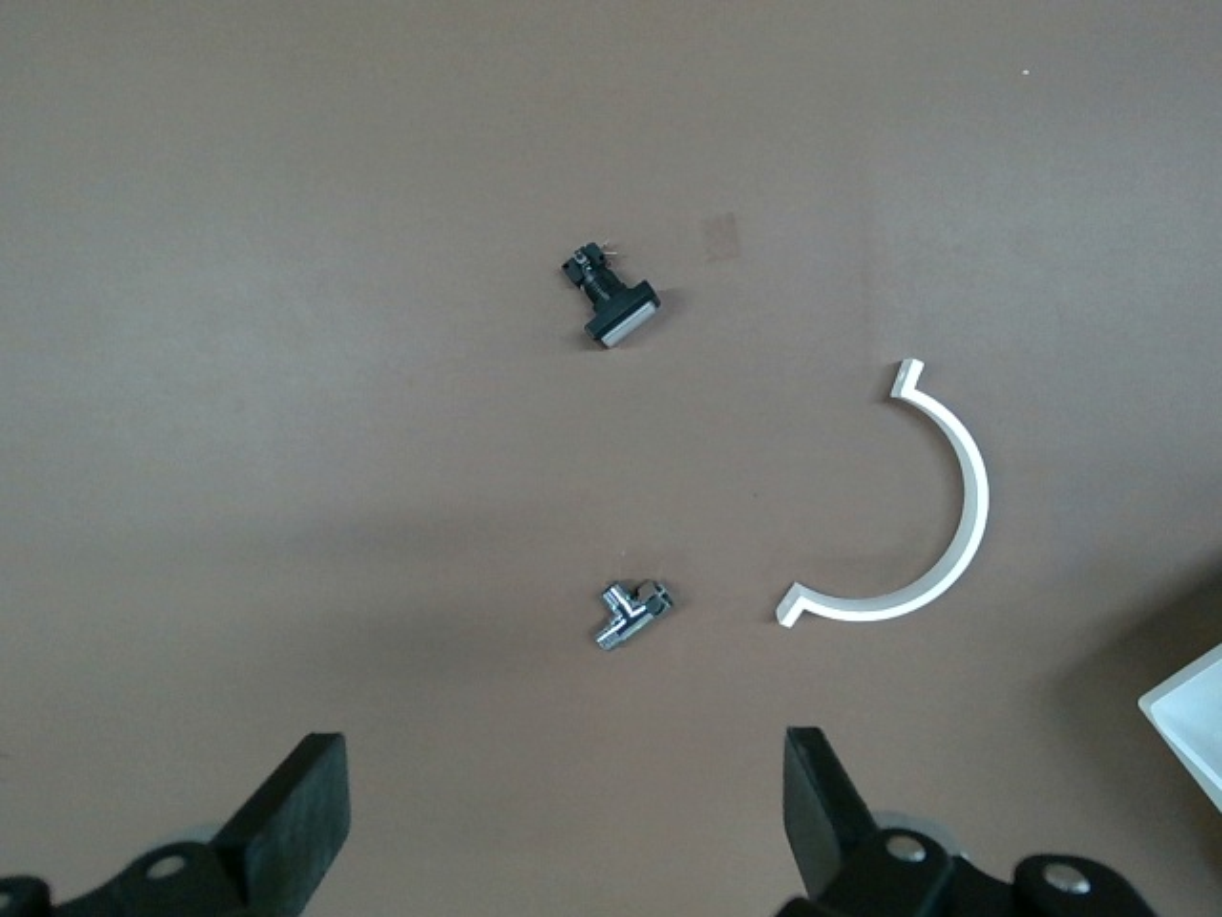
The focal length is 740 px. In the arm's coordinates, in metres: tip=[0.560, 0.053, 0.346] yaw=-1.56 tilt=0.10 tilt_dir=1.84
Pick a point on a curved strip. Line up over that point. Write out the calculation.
Curved strip: pixel (919, 593)
Spot straight below the gripper: (653, 497)
Error right in the image ≈ 0.175 m
Error up in the image ≈ -0.063 m
Image right, in the arm's axes = (cos(yaw), sin(yaw)) = (cos(-1.56), sin(-1.56)) = (0.011, -1.000)
Image up, in the arm's axes = (-sin(yaw), cos(yaw)) = (1.000, 0.011)
Move = error right * image right + error up * image up = 0.175 * (0.011, -1.000) + (-0.063) * (1.000, 0.011) = (-0.061, -0.176) m
Goal = tip + move = (0.560, 0.053) + (-0.061, -0.176) = (0.499, -0.123) m
Distance to move = sqrt((-0.061)^2 + (-0.176)^2) = 0.186 m
Already lined up (within 0.02 m)? 0.186 >= 0.02, so no
